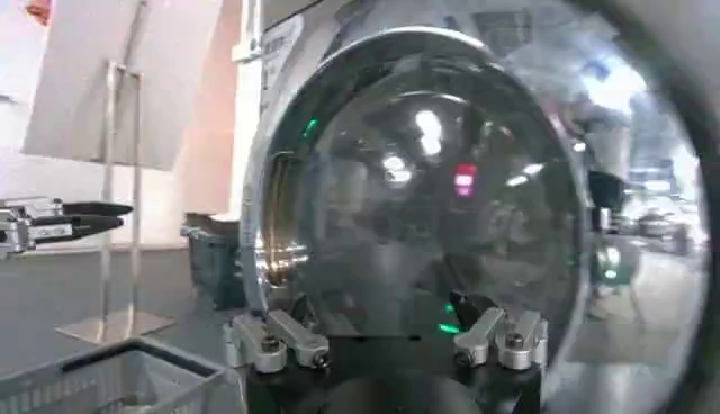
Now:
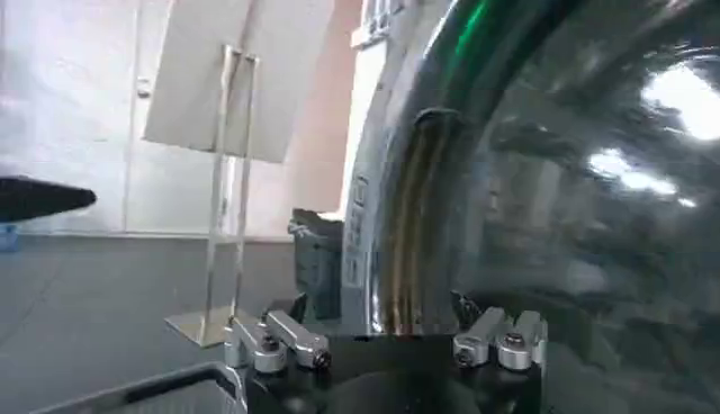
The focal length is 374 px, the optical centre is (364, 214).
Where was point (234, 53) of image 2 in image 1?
[118, 69]
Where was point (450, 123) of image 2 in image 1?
[291, 160]
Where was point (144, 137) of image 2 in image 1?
[23, 151]
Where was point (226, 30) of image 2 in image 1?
[109, 48]
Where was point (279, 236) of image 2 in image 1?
[169, 243]
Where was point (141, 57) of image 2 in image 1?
out of view
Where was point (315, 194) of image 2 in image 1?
[206, 193]
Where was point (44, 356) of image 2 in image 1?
out of view
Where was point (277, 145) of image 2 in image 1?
[166, 154]
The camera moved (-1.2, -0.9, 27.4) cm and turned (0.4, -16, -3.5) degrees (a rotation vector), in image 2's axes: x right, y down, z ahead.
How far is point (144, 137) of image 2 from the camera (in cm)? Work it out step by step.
In image 1: (23, 151)
Lens distortion: small
With the camera's turn undone = (23, 151) rotated by (-0.4, 16, 3.5) degrees = (182, 150)
Disparity in x = 182 - 144 = 38 px
Pixels from centre = 182 - 364 = -182 px
Depth = (focal length * move right - pixels from centre * move ahead) / disparity = (374 * (-1.2) - (-182) * 27.4) / 38 = (-448.8 - (-4986.8)) / 38 = 4538 / 38 = 119.4 cm
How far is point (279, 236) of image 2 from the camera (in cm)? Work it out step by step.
In image 1: (169, 243)
Lens distortion: small
With the camera's turn undone = (169, 243) rotated by (-0.4, 16, 3.5) degrees = (286, 235)
Disparity in x = 286 - 279 = 7 px, too small to triangulate
Estimated depth: about 343.4 cm
